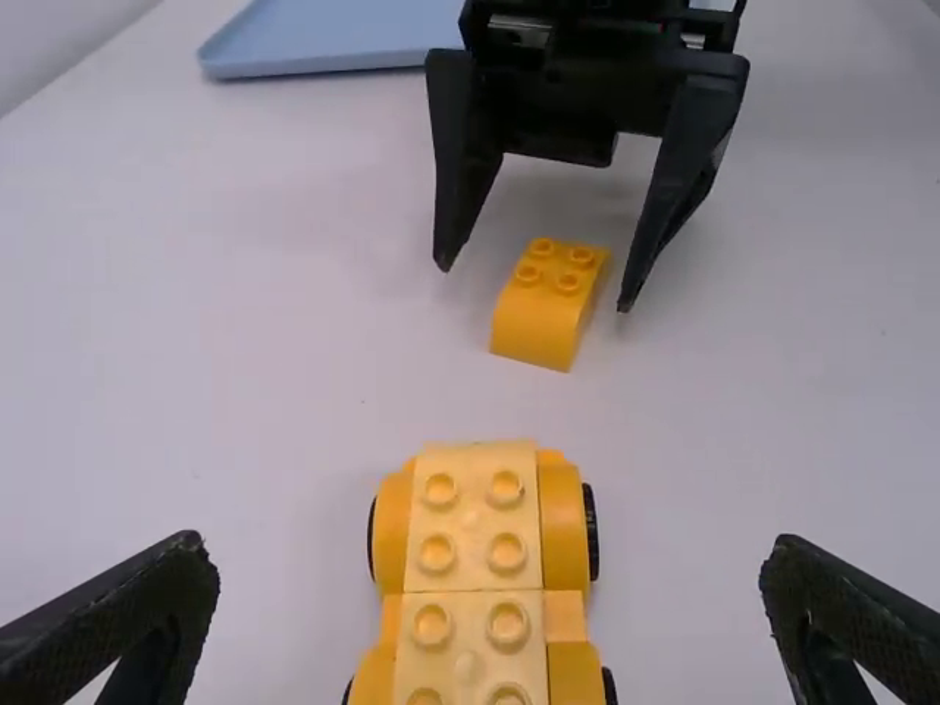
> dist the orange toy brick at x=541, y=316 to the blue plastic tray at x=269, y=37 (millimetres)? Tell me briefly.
Roughly 424 mm.
